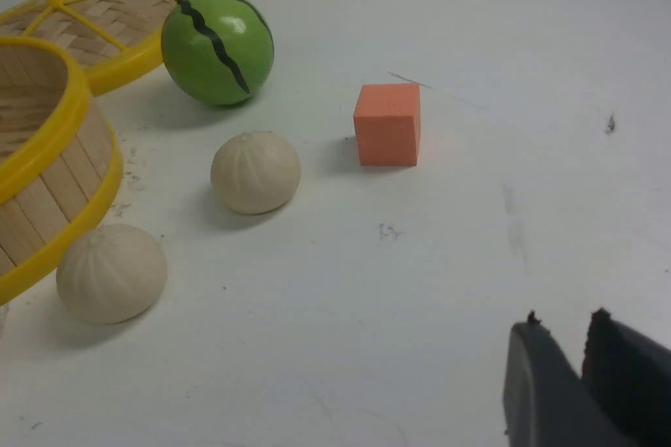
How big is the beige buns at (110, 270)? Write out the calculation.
Real span: about 4.7 cm
Edges: (90, 230), (133, 317)
Apparent span = sqrt((133 - 90)^2 + (317 - 230)^2) = 97 px
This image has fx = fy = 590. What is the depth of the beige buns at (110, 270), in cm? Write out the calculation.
Distance from the camera = focal length * real span / apparent span = 590 * 4.7 / 97 = 28.6 cm
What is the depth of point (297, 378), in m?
0.26
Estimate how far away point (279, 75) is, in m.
0.45
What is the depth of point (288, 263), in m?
0.31
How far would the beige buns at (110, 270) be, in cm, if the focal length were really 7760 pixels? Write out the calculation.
Distance from the camera = focal length * real span / apparent span = 7760 * 4.7 / 97 = 376.0 cm
